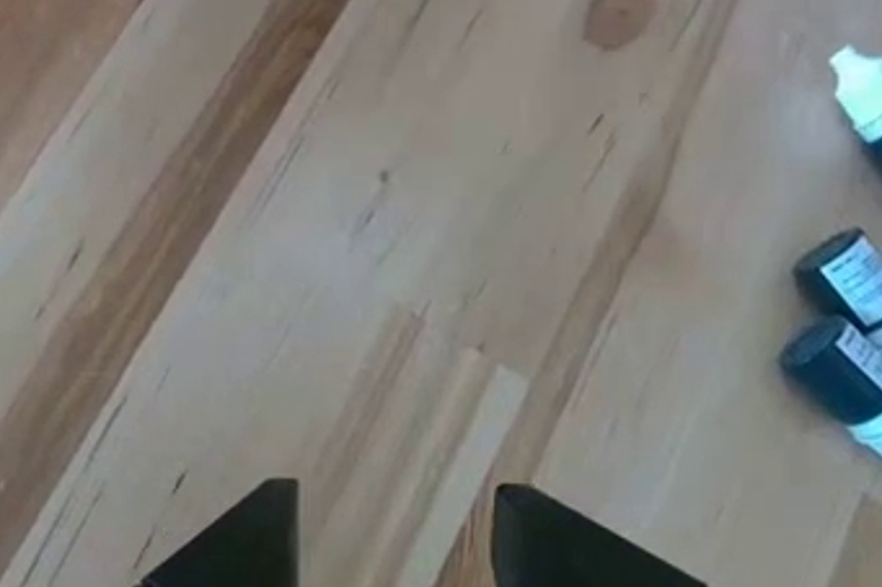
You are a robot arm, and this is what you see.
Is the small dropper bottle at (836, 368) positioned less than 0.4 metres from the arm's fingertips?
yes

